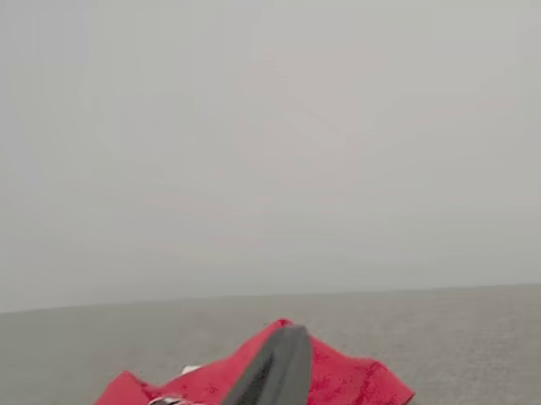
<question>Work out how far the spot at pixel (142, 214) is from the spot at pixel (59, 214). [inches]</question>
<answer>4.2 in</answer>
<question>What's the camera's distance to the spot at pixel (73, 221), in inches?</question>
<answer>31.8 in</answer>
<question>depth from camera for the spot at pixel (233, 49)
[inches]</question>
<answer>25.1 in</answer>
